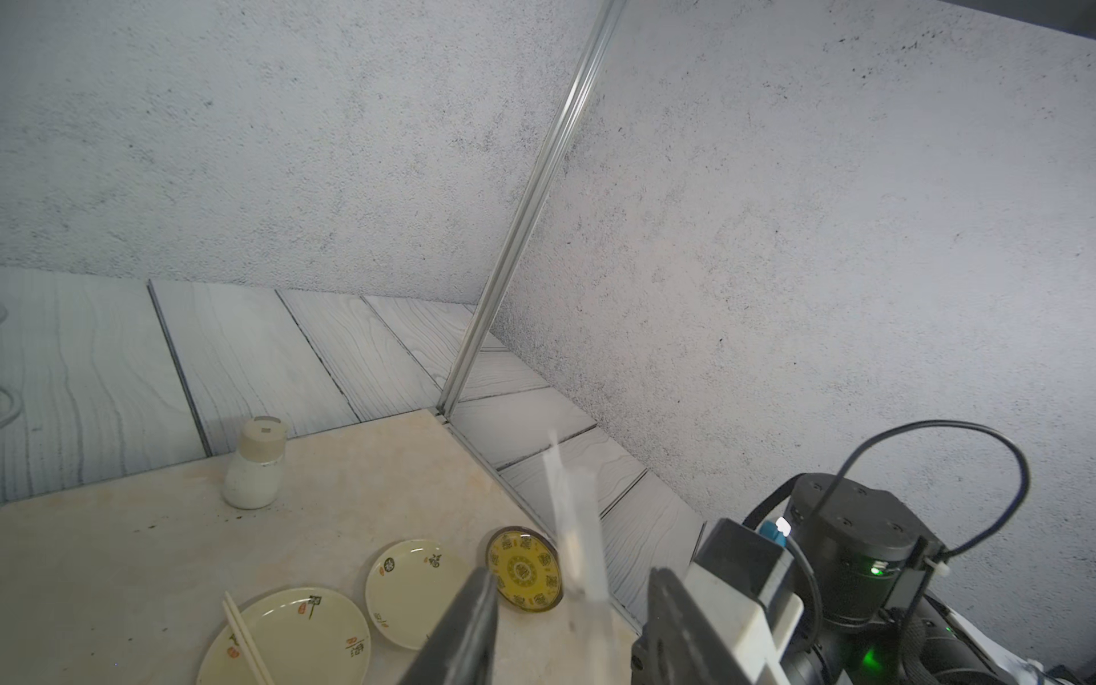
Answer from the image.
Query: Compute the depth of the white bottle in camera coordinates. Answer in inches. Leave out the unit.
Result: 19.1
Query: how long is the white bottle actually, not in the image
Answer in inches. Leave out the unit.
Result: 4.6
